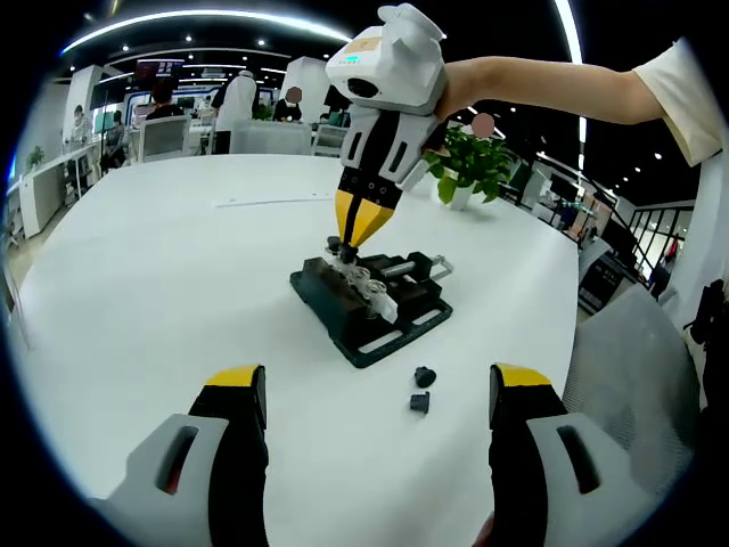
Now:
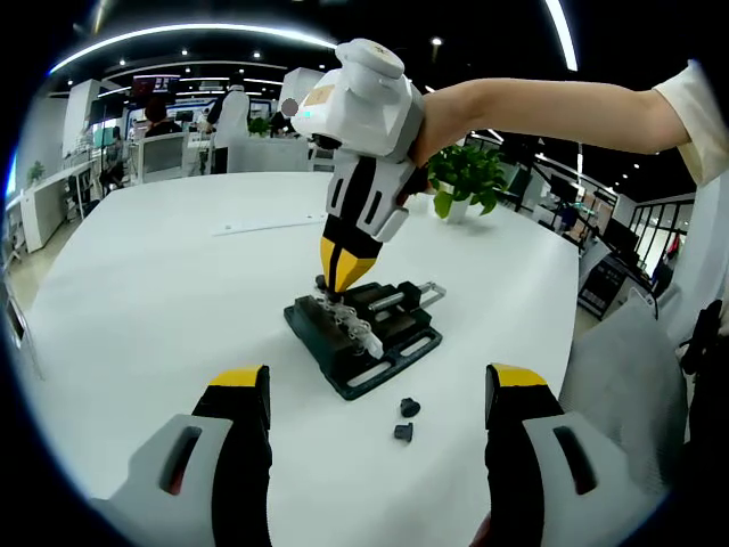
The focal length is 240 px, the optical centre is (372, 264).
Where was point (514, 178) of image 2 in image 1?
[515, 173]
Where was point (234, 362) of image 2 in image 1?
[235, 329]
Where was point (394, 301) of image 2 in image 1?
[405, 269]
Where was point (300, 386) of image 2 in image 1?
[307, 352]
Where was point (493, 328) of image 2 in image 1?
[500, 307]
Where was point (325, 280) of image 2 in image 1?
[338, 238]
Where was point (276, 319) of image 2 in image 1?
[281, 285]
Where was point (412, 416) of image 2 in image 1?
[427, 386]
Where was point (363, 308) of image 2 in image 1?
[376, 271]
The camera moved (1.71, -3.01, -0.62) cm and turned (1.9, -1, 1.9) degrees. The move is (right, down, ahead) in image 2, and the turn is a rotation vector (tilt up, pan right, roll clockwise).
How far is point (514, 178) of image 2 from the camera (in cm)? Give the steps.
Same point in image 1: (515, 173)
Lens distortion: too large to triangulate
Depth by eye: about 169.8 cm
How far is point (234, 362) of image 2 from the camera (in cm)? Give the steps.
Same point in image 1: (235, 329)
Lens distortion: too large to triangulate
Depth by eye: about 19.6 cm
